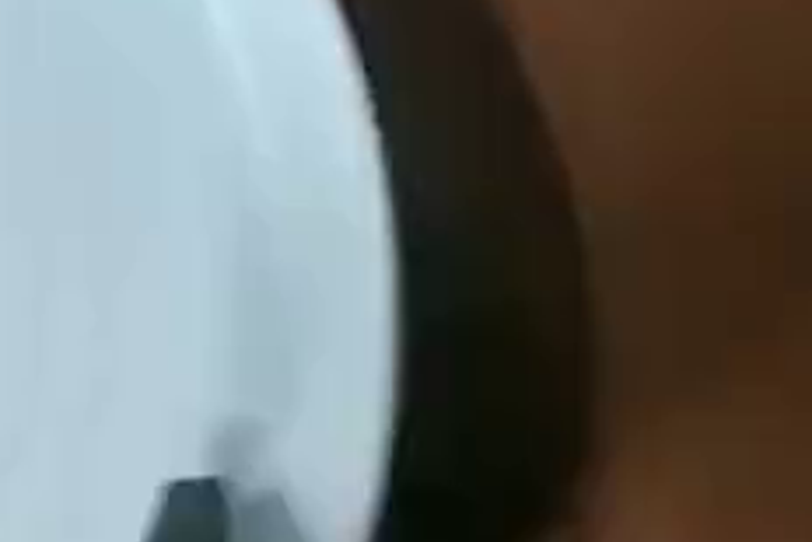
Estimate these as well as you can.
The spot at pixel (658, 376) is 0 mm above the work surface.
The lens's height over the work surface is 165 mm.
